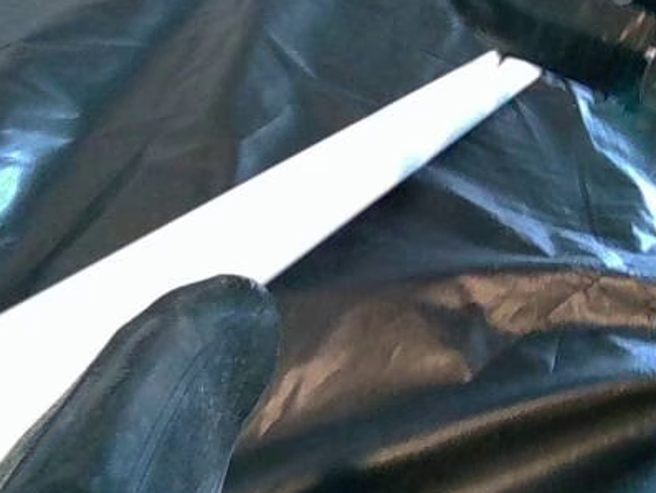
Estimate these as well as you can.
(1) What's the camera depth reading for the surface at x=126, y=348?
Solution: The estimated depth of the surface at x=126, y=348 from the camera is 7.5 cm.
(2) Find the depth of the surface at x=542, y=287.
Solution: The camera is separated from the surface at x=542, y=287 by 22.5 cm.
(3) I'm trying to tell which is farther from the camera, the surface at x=361, y=424 or the surface at x=250, y=124.
Solution: From the camera's viewpoint, the farther of the surface at x=361, y=424 and the surface at x=250, y=124 is the surface at x=250, y=124.
(4) Looking at this photo, what's the depth of the surface at x=463, y=487?
Solution: The range from the camera to the surface at x=463, y=487 is 18.2 cm.
(5) What is the depth value of the surface at x=9, y=166?
Solution: The camera is separated from the surface at x=9, y=166 by 22.2 cm.
(6) What depth does the camera see the surface at x=542, y=373 at?
Solution: The surface at x=542, y=373 sits 20.6 cm from the camera.
